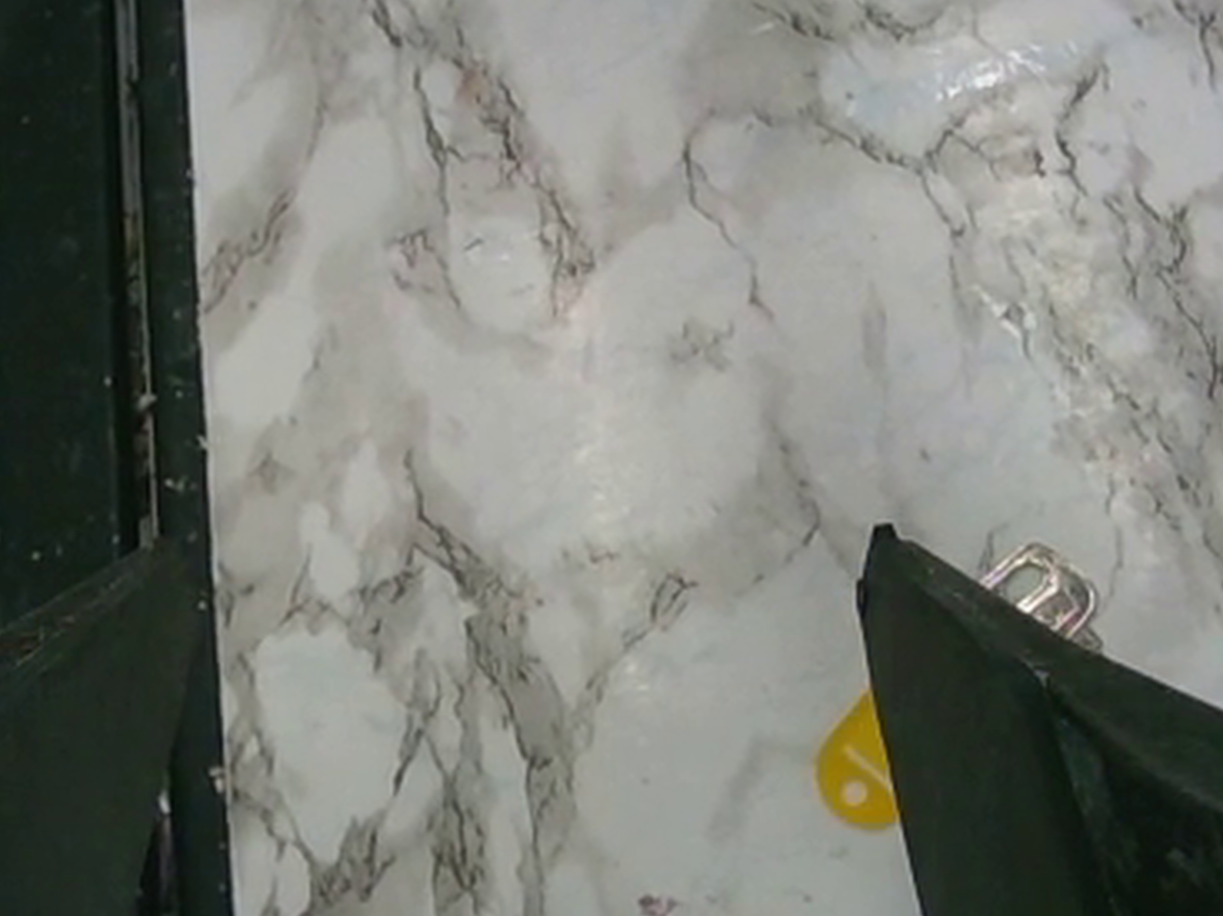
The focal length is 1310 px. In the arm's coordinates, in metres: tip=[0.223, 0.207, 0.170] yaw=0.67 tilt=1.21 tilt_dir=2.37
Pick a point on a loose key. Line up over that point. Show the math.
Loose key: pixel (854, 761)
Going straight down, the gripper lands at: (772, 698)
Error right in the image ≈ 0.017 m
Error up in the image ≈ -0.014 m
Image right, in the arm's axes = (cos(yaw), sin(yaw)) = (cos(0.67), sin(0.67)) = (0.784, 0.621)
Image up, in the arm's axes = (-sin(yaw), cos(yaw)) = (-0.621, 0.784)
Move = error right × image right + error up × image up = 0.017 × (0.784, 0.621) + (-0.014) × (-0.621, 0.784) = (0.022, 0.000) m
New position = tip + move = (0.223, 0.207) + (0.022, 0.000) = (0.245, 0.207) m
Length of the move = √(0.022² + 0.000²) = 0.022 m
Already lined up (within 0.02 m)? 0.022 ≥ 0.02, so no
